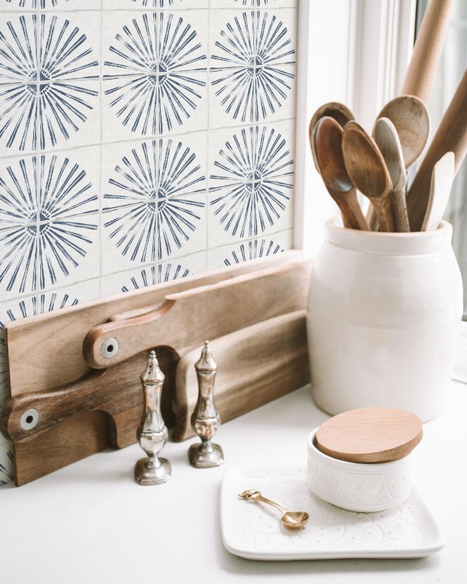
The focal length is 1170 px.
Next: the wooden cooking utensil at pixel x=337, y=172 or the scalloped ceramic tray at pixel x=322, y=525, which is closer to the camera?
the scalloped ceramic tray

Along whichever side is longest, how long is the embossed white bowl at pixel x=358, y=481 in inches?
about 3.6 in

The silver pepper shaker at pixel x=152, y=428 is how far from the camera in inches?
about 43.5 in

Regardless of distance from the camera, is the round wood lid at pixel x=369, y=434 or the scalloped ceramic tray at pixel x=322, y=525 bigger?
the scalloped ceramic tray

